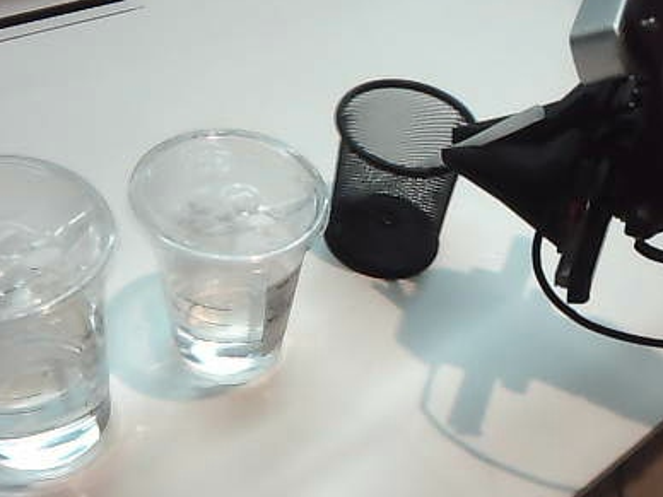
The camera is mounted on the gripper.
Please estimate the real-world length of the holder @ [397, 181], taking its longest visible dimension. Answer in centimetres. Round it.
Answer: 13 centimetres
